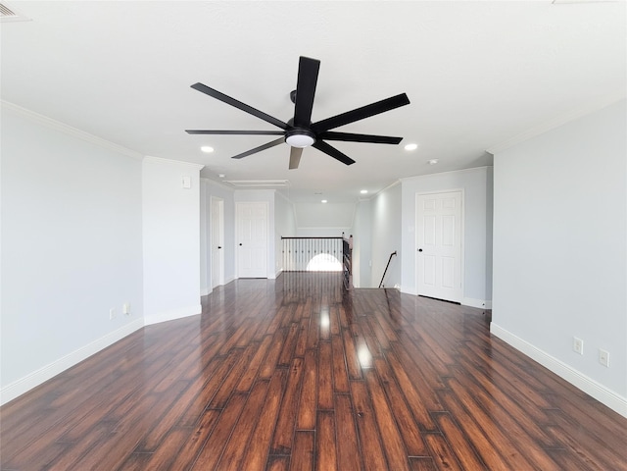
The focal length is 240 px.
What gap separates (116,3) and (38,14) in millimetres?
421

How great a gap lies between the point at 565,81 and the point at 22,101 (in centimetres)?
419

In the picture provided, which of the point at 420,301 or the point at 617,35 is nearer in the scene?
the point at 617,35

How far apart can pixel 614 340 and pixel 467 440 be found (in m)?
1.50

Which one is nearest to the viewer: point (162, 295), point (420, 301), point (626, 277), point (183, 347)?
point (626, 277)

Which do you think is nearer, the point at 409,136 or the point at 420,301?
the point at 409,136

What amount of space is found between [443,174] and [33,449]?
5.86m

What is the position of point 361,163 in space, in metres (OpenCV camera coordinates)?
(0.78, -1.16, 3.95)

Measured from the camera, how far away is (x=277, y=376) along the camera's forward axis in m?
2.31

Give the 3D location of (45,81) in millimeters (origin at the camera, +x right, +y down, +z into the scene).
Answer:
(-1890, -1082, 1724)

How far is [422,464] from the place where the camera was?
1439 millimetres

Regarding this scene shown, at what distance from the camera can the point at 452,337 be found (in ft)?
10.4

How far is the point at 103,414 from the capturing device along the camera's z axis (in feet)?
6.14

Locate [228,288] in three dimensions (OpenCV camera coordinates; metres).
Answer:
(-1.97, 1.24, 5.69)

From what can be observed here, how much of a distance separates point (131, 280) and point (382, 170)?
4.30 metres

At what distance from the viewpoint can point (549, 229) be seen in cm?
250

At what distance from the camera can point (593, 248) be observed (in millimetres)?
2102

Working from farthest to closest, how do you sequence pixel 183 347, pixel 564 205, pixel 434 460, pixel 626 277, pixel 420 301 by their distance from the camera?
pixel 420 301 → pixel 183 347 → pixel 564 205 → pixel 626 277 → pixel 434 460

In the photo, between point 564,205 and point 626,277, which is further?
point 564,205

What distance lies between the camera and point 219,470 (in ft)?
4.65

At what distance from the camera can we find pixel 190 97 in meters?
1.94

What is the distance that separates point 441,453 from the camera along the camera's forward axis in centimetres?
151

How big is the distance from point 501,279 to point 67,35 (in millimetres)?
4535
